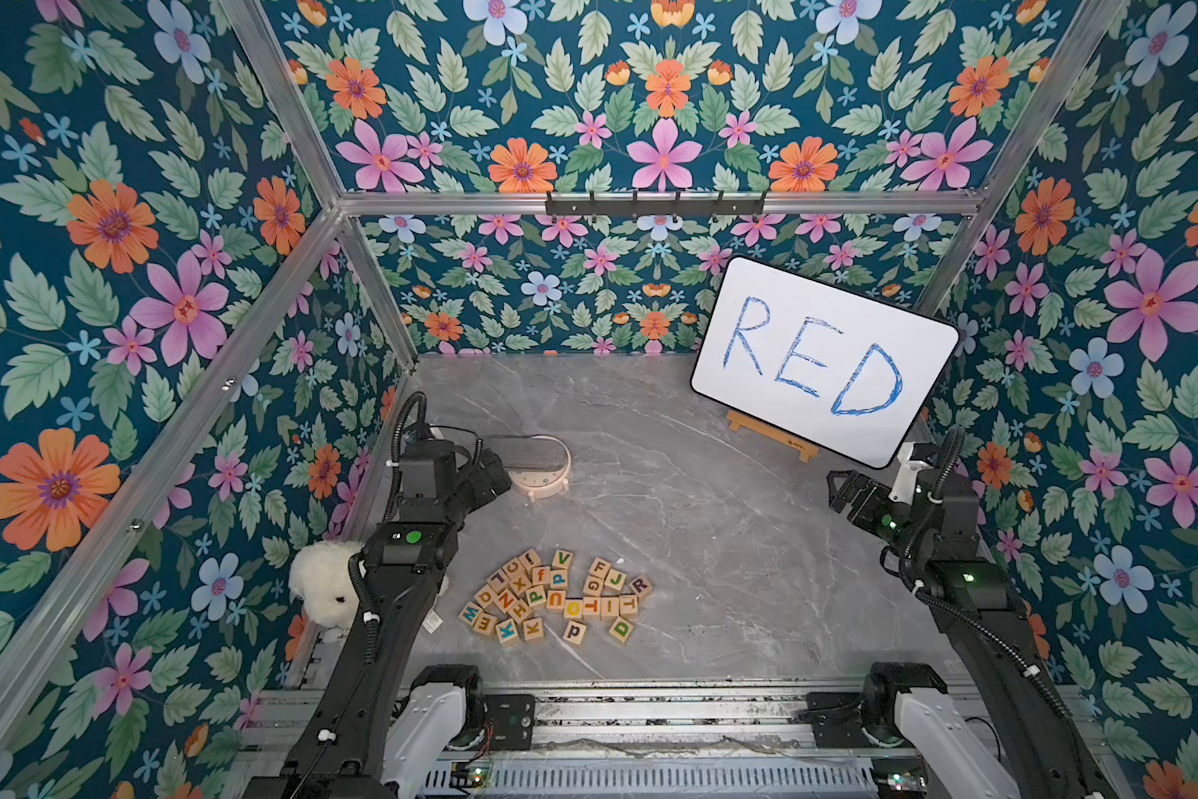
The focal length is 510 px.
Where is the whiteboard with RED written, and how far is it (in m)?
(848, 374), 0.947 m
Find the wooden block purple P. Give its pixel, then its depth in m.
(574, 633), 0.810 m
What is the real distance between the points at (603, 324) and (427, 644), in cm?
73.4
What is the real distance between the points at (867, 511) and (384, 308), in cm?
103.3
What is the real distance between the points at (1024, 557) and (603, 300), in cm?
93.4
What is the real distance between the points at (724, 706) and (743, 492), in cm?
37.4
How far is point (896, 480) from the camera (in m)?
0.70
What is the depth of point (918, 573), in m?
0.57
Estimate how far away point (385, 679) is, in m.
0.45
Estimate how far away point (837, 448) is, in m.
0.99
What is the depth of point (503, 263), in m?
1.07
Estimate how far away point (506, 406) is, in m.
1.14
